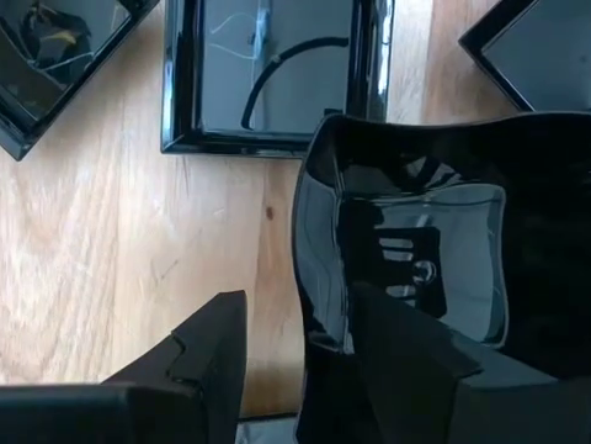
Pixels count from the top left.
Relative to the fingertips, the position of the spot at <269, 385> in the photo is lower.
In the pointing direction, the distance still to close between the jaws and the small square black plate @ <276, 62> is 30 mm.
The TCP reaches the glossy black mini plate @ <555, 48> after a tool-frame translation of 81 mm right, 65 mm up and 36 mm forward.
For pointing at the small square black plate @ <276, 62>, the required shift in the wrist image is up.
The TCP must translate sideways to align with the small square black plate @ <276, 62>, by 5 mm left.
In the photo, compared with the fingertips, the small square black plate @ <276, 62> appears higher.
